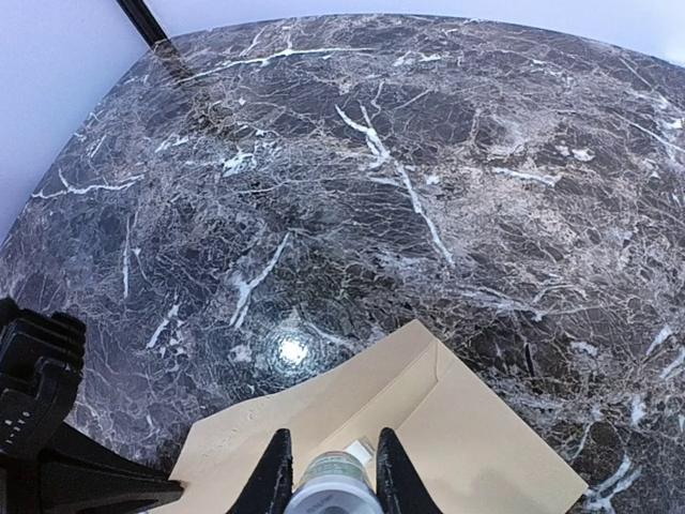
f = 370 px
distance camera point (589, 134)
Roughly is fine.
207 millimetres

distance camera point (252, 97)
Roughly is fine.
330 millimetres

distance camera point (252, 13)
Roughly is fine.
444 millimetres

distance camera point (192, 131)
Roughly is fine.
336 millimetres

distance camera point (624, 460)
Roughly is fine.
121 millimetres

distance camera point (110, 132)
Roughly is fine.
408 millimetres

